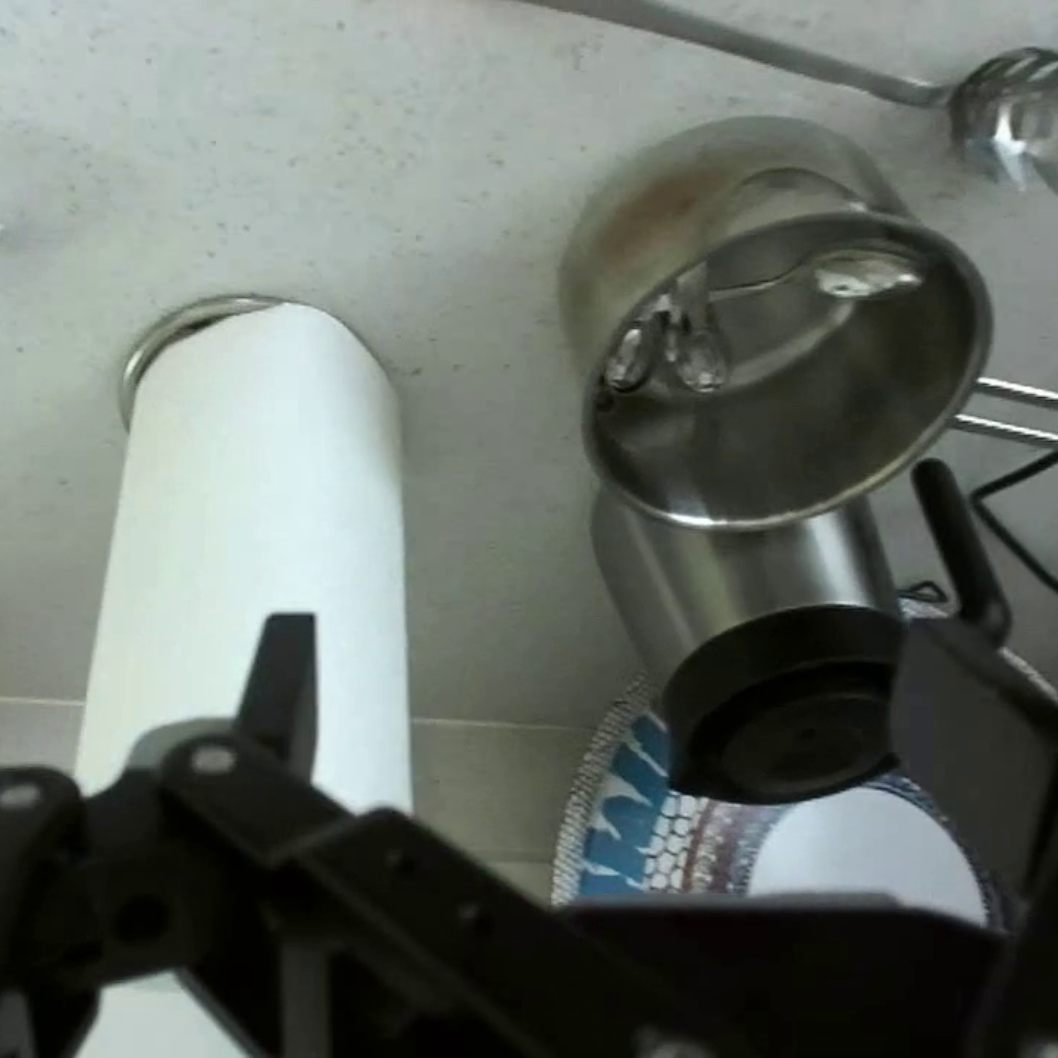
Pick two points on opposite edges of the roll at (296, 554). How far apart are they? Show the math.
True span ≈ 12.6 cm
Opposite edges: (112, 543), (403, 561)
Span in pixels = √((403 - 112)² + (561 - 543)²) = 292 px
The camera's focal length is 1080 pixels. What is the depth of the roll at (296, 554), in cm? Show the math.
Depth = focal length × true span / span in pixels = 1080 × 12.6 / 292 = 46.6 cm
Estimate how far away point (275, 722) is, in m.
0.127
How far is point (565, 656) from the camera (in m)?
0.740
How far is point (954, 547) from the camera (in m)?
0.529
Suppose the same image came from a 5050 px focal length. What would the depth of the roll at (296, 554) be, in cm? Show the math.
Depth = focal length × true span / span in pixels = 5050 × 12.6 / 292 = 217.9 cm
